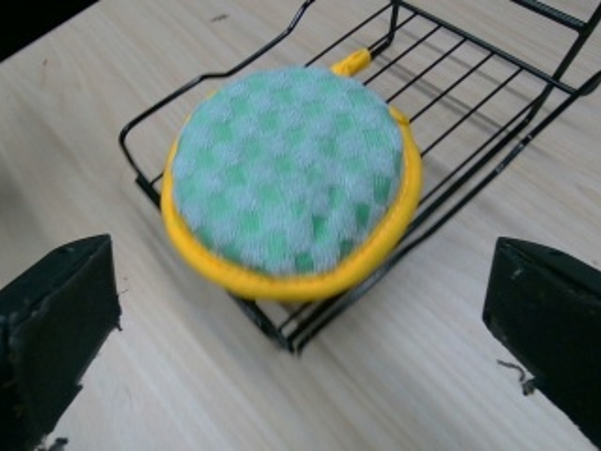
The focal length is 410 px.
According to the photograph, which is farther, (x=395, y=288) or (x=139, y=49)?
(x=139, y=49)

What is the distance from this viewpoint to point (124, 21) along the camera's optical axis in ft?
1.08

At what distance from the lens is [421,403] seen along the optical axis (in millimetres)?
187

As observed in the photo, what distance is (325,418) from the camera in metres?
0.19

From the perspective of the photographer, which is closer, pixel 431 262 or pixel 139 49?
pixel 431 262

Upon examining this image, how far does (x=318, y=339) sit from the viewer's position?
0.20 meters

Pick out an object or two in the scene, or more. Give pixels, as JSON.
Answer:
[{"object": "black wire basket", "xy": [511, 89]}]

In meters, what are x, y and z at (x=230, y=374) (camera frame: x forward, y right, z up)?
(0.198, -0.035, -0.074)

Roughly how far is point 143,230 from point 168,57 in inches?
5.82

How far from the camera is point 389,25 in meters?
0.28

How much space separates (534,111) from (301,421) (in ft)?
0.68

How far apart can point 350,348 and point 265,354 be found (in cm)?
4.1

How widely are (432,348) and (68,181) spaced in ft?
0.80

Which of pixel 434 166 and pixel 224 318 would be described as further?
pixel 434 166

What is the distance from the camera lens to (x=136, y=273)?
8.93 inches

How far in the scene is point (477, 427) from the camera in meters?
0.18

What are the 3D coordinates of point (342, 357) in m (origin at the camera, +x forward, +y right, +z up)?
(0.198, 0.020, -0.064)

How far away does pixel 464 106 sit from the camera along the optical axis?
0.26 metres
